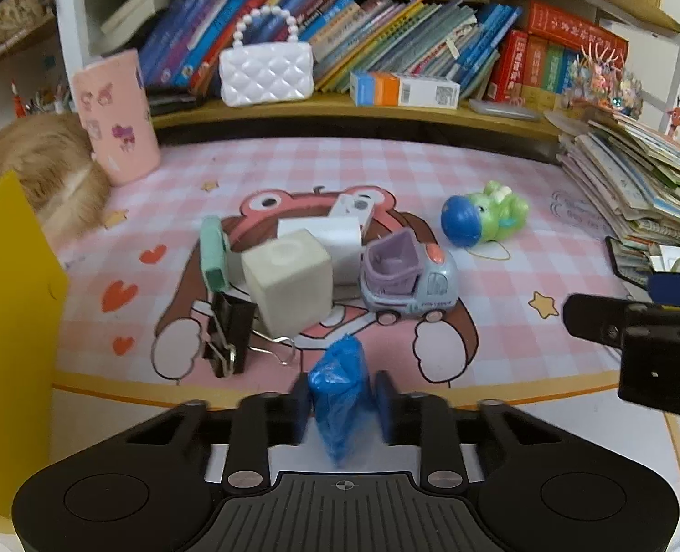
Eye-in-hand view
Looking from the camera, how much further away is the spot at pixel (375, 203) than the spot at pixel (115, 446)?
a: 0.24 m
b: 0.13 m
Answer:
a
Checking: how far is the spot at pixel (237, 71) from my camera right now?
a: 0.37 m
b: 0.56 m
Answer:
a
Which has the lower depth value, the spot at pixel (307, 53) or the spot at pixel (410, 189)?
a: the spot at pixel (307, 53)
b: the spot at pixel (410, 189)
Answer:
b
